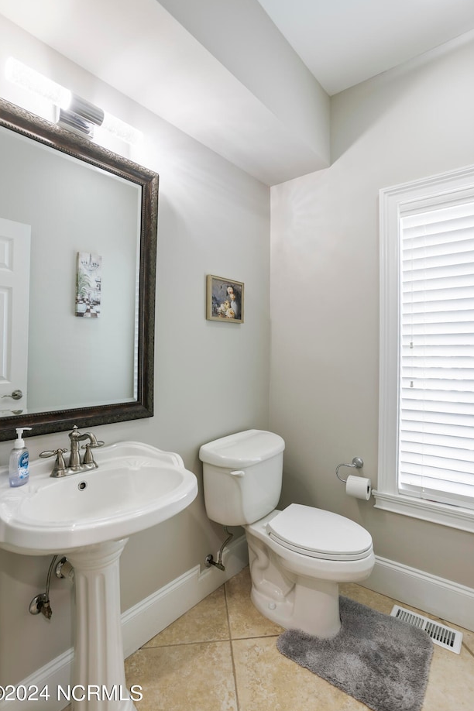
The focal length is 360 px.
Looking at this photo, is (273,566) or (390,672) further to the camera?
(273,566)

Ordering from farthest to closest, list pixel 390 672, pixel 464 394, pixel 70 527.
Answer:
pixel 464 394 > pixel 390 672 > pixel 70 527

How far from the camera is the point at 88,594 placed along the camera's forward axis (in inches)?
44.5

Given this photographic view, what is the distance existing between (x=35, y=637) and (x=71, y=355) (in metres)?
0.97

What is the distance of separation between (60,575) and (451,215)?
2.23 metres

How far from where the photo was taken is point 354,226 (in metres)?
2.04

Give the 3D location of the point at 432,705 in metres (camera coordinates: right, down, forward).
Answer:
(0.70, 1.26, 1.31)

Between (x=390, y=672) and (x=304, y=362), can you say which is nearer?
(x=390, y=672)

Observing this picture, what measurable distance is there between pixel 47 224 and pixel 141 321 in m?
0.50

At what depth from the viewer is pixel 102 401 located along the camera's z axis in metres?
1.47

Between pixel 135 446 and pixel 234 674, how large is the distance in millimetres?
967

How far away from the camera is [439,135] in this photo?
69.7 inches

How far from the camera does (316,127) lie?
201cm

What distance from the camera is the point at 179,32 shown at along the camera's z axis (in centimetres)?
125

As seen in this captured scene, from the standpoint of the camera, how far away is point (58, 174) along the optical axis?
1.33 meters

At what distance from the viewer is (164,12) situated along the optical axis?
1182 millimetres

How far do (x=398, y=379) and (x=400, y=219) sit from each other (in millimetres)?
825

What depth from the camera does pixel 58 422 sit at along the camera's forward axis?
4.27 ft

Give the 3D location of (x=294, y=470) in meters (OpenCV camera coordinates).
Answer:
(0.36, 0.72, 2.27)

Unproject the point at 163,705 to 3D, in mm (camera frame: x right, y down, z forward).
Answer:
(-263, 1244, 1295)

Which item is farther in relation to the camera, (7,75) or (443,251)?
(443,251)

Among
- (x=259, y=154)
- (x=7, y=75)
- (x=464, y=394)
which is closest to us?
(x=7, y=75)

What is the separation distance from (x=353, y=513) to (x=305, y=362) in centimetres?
89
